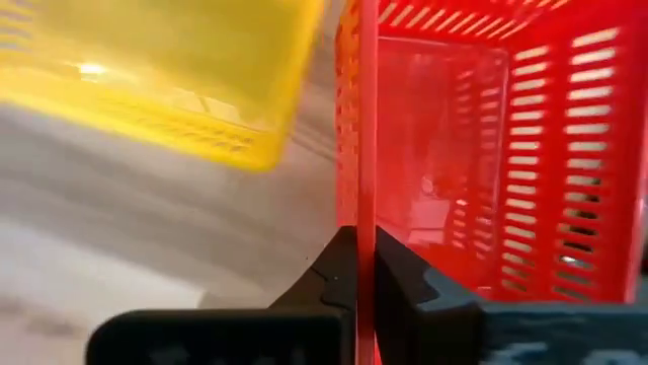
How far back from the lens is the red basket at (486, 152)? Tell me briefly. 0.207 m.
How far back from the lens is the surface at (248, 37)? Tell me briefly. 0.194 m.
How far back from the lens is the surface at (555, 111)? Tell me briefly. 0.180 m.
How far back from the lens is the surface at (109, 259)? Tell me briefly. 0.203 m.
